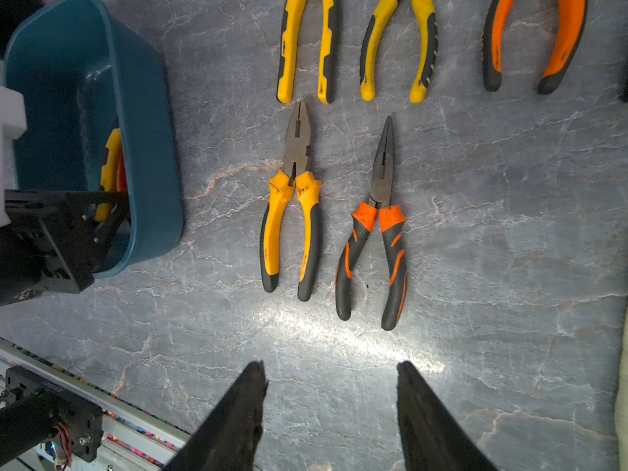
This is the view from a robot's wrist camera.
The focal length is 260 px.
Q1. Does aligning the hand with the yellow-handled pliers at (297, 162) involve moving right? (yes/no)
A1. No

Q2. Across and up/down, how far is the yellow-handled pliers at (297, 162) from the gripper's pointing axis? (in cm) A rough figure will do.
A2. You'd move 3 cm to the left and 3 cm up.

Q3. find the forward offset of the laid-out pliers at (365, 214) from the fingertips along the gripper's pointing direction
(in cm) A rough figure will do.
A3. About 14 cm along the axis.

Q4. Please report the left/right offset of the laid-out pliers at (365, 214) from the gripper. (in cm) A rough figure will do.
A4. Close to 3 cm to the right.

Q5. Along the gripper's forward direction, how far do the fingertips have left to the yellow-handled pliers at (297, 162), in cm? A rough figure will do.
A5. 17 cm in the pointing direction.

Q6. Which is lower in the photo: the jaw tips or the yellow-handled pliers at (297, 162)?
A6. The jaw tips are lower in the photo.

